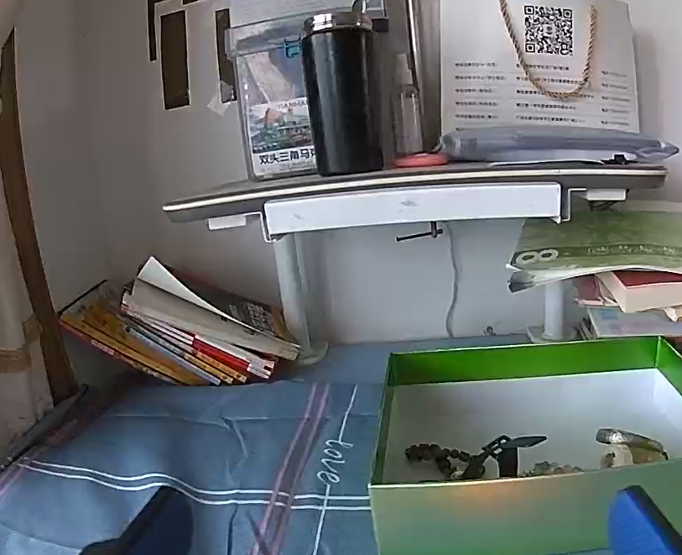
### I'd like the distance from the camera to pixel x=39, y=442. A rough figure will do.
The estimated depth of pixel x=39, y=442 from the camera is 21 inches.

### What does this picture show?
A desk with a blue cloth holds an open green box of small items, stacks of books and a raised shelf with a black cup, a spray bottle and a paper bag with a QR code.

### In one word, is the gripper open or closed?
Open

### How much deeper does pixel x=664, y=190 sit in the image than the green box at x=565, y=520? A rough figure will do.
From the viewpoint, pixel x=664, y=190 is farther than the green box at x=565, y=520 by approximately 14 inches.

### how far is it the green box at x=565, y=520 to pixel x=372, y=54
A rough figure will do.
Measured point to point, the green box at x=565, y=520 and pixel x=372, y=54 are 17 inches apart.

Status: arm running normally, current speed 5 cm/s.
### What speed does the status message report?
The reported speed is 5 cm/s.

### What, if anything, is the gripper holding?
Nothing

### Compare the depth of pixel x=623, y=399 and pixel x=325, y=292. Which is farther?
Out of pixel x=623, y=399 and pixel x=325, y=292, the one further from the camera is pixel x=325, y=292.

